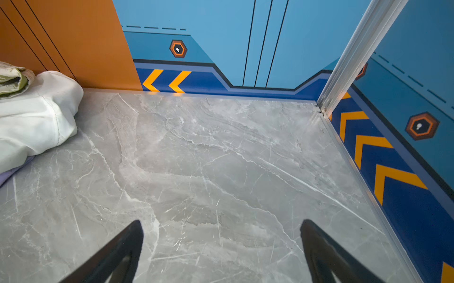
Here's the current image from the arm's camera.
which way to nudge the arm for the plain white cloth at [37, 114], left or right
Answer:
left
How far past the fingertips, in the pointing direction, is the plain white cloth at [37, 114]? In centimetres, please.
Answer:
about 22.6 cm
